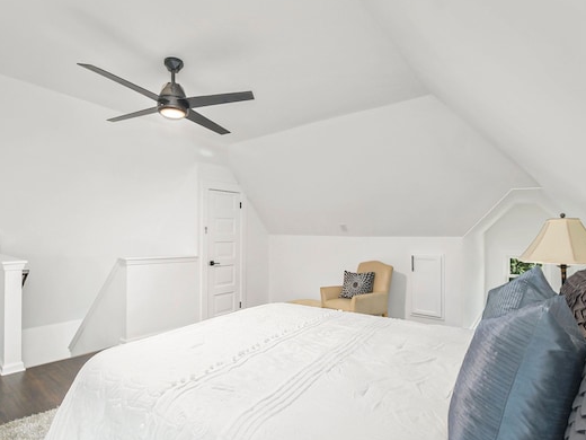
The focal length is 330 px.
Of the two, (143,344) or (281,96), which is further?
(281,96)

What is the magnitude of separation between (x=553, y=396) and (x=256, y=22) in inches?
90.3

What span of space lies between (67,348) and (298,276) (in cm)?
323

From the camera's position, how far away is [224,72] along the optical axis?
2.75m

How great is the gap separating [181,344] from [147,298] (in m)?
2.30

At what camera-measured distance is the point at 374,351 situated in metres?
1.64

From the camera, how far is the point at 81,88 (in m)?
3.07

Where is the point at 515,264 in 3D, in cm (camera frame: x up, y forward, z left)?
(-66, 524, -327)

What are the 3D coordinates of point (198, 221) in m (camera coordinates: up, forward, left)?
(-0.03, 4.51, 1.31)

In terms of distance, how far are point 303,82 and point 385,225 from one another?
2.32 m

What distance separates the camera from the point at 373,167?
4004 millimetres

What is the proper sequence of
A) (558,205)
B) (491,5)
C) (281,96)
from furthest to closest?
(558,205), (281,96), (491,5)

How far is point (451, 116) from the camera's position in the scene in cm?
325

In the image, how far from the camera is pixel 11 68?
269 cm

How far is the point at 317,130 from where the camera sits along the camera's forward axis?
3960mm

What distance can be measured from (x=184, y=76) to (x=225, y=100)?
2.56 feet

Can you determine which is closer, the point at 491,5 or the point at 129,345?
the point at 491,5

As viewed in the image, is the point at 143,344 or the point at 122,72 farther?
the point at 122,72

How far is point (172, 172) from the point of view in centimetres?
425

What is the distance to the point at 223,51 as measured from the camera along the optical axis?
2447 mm

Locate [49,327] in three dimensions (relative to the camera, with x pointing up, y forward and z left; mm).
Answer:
(-1156, 3370, 2622)

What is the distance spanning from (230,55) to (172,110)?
62 cm

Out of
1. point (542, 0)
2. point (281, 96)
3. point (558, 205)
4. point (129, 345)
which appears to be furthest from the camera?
point (558, 205)
